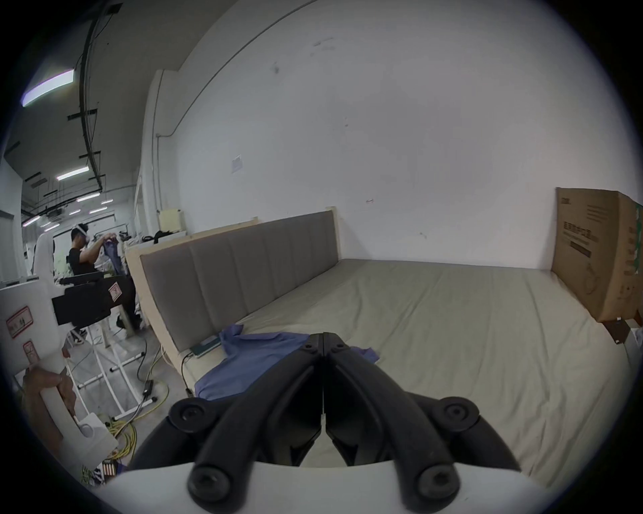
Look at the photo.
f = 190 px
<question>What's the depth to the surface at (378, 96)? Report lengths in cm. A rough figure will do. Write numbers in words.</question>
<answer>Eighty-nine centimetres</answer>
<question>does the surface at (405, 219) exceed 60 centimetres in distance from the camera
Reply YES or NO.</question>
<answer>YES</answer>
<question>is the surface at (284, 279) more distant from the lens than the surface at (279, 332)
Reply YES or NO.</question>
<answer>YES</answer>
<question>how far behind the surface at (282, 198), depth-wise, is the surface at (235, 185)? Report lengths in cm. A rough figure will do. Write numbers in words.</question>
<answer>Thirty-one centimetres</answer>
<question>Compute the depth of the surface at (302, 125) in camera coordinates. Report lengths in cm. A rough figure will do. Write numbers in words.</question>
<answer>One hundred twenty-five centimetres</answer>
